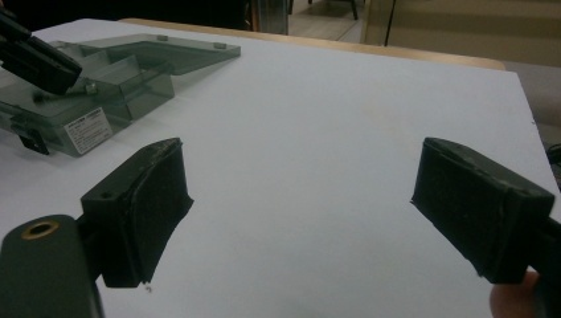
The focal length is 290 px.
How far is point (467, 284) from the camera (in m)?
0.15
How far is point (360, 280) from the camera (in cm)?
15.3
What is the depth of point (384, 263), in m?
0.16
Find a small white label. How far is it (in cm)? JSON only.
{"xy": [87, 130], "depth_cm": 24.5}
